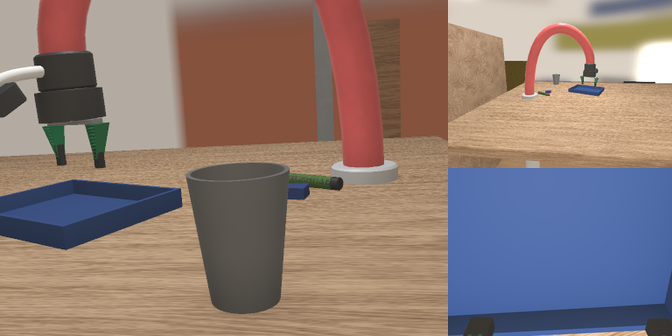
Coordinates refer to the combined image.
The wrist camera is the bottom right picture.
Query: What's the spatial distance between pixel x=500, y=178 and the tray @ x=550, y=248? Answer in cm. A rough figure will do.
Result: 5
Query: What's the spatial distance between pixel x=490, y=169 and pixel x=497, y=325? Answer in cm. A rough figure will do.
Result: 11
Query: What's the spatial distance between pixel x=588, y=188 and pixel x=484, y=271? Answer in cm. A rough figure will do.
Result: 9
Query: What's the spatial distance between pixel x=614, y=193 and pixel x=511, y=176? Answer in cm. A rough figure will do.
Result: 6
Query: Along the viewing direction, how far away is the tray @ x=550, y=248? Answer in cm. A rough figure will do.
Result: 15
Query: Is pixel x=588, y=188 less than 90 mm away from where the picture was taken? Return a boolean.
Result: False
